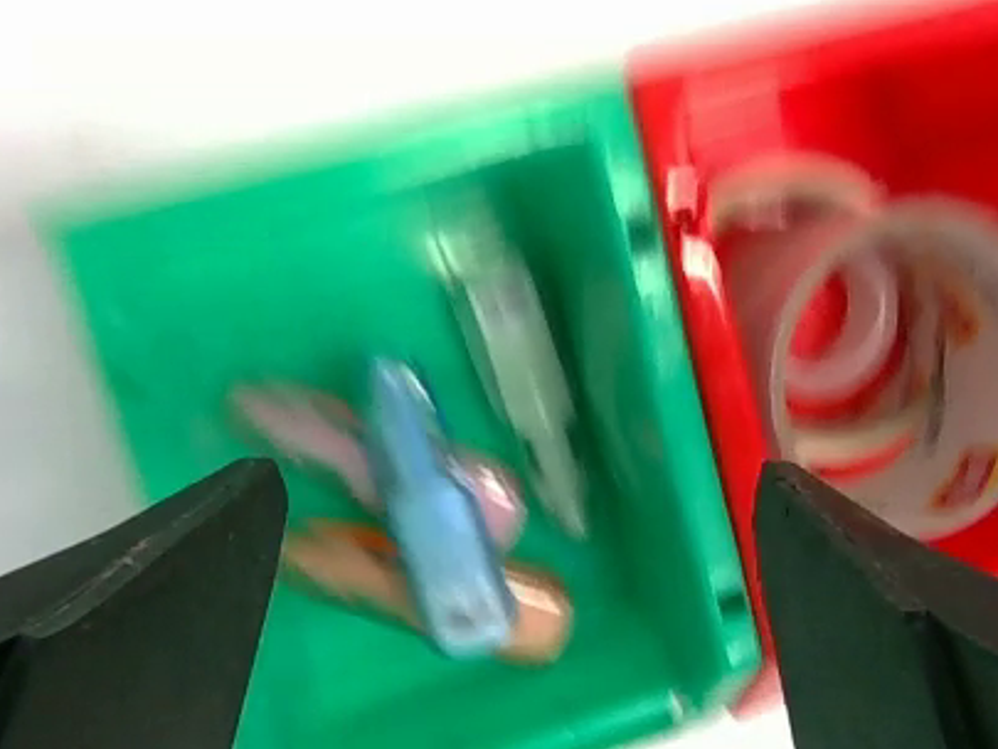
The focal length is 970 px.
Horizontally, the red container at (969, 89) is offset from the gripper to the right.
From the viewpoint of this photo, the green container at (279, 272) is 26 centimetres away.
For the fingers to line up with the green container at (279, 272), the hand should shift 7 centimetres to the left.
